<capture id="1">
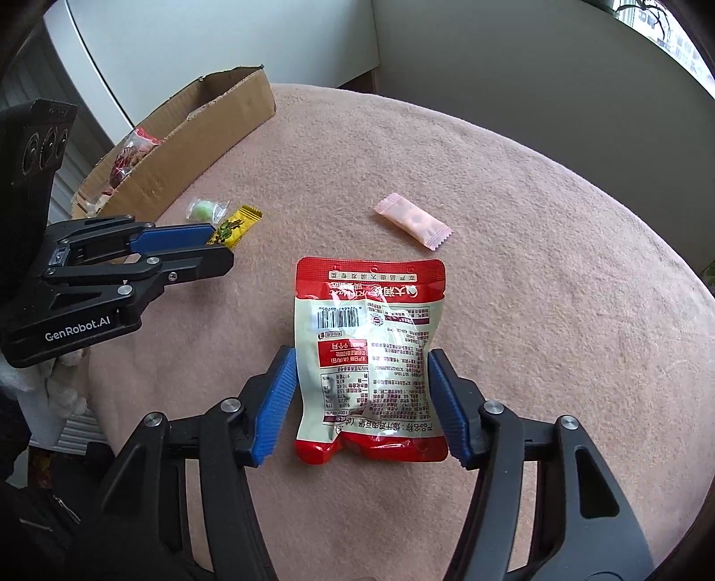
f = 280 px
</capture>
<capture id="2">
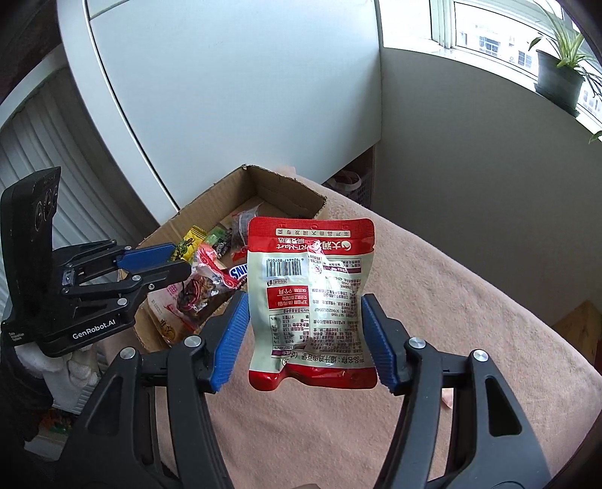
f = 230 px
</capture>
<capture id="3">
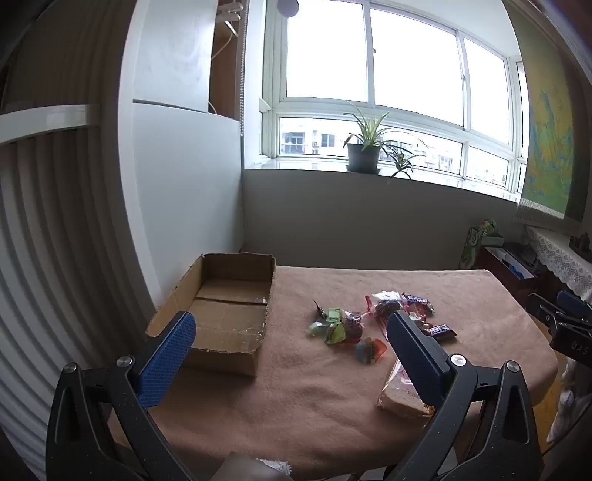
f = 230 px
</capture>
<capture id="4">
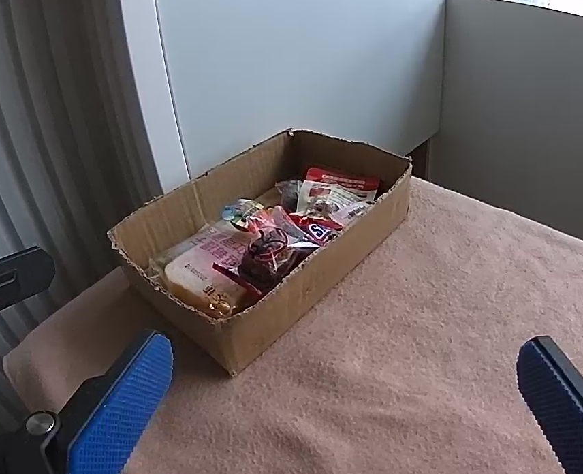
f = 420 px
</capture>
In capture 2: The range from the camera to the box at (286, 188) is 0.31 m.
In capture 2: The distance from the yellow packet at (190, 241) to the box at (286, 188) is 0.16 m.
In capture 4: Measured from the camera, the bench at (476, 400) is 0.25 m away.
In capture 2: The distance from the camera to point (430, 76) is 0.42 m.
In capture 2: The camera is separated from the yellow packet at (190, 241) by 0.18 m.
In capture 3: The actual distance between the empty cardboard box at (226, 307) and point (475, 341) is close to 0.48 m.
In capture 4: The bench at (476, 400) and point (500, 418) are 0.02 m apart.
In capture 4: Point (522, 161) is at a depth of 0.77 m.
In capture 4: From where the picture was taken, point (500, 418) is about 0.24 m away.
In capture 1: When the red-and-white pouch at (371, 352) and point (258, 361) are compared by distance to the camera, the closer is the red-and-white pouch at (371, 352).
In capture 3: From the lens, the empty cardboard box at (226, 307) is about 0.41 m away.
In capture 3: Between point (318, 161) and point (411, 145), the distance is 0.77 m.
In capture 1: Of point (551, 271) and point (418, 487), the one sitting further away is point (551, 271).
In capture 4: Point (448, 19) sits 0.73 m from the camera.
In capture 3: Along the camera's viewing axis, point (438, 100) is 1.27 m out.
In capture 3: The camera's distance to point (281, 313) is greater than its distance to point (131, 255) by 0.11 m.
